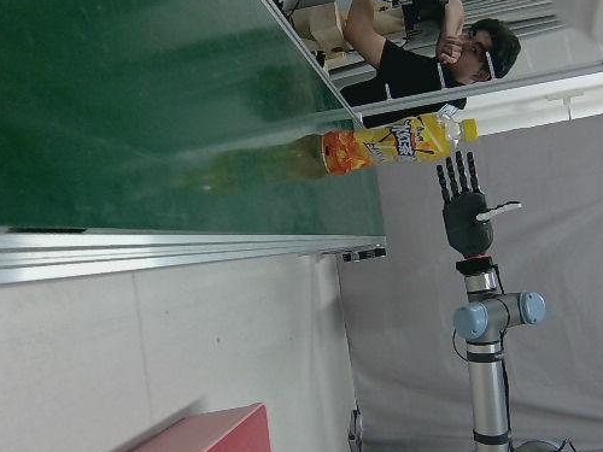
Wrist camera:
measured depth of the surface at 145,118: 31.0 cm
camera-nearest of the surface at 405,380 and the surface at 228,380: the surface at 228,380
the surface at 228,380 to the surface at 244,56 dist: 54.3 cm
depth order the surface at 244,56 vs the surface at 140,227 - farther: the surface at 244,56
the surface at 519,417 camera depth: 165.0 cm
distance from camera to the surface at 497,418: 121.4 cm
line length the surface at 497,418 to the surface at 140,227: 114.4 cm
